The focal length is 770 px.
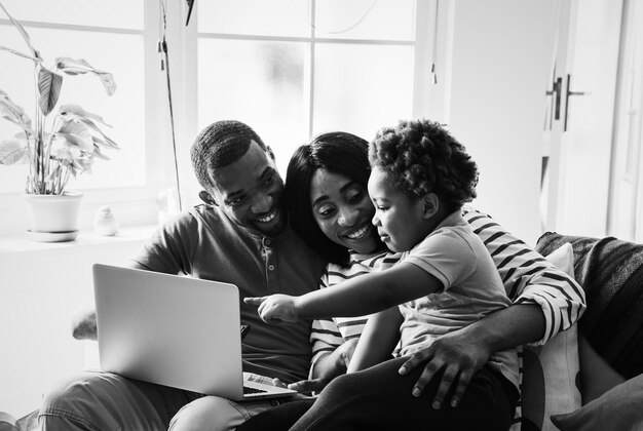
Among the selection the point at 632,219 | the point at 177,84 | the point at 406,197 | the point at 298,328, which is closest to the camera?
the point at 406,197

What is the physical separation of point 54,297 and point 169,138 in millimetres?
712

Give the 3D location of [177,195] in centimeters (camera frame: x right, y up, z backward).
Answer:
(-51, 7, -273)

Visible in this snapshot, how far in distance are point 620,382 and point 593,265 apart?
0.27m

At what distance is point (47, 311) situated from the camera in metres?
2.54

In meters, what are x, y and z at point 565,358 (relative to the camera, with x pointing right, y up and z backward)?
(0.51, -0.30, -1.61)

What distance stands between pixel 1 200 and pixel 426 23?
1.79 metres

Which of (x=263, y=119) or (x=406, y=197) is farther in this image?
(x=263, y=119)

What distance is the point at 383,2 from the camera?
318 cm

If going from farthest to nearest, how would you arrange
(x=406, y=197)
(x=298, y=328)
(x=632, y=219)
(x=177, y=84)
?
(x=632, y=219) > (x=177, y=84) > (x=298, y=328) > (x=406, y=197)

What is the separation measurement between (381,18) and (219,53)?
72cm

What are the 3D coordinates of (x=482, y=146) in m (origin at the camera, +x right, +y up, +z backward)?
(0.66, 0.29, -3.19)

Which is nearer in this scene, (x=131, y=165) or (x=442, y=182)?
(x=442, y=182)

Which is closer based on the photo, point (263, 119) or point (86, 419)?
point (86, 419)

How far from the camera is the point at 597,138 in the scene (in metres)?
5.09

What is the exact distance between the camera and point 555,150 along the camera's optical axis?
3174 millimetres

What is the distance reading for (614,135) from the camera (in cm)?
479

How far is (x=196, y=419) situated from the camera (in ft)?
4.83

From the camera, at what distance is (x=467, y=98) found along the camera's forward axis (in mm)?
3158

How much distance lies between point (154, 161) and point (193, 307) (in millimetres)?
1499

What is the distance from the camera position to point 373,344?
1591 millimetres

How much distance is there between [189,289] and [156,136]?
1.50 metres

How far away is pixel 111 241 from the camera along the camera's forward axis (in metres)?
2.51
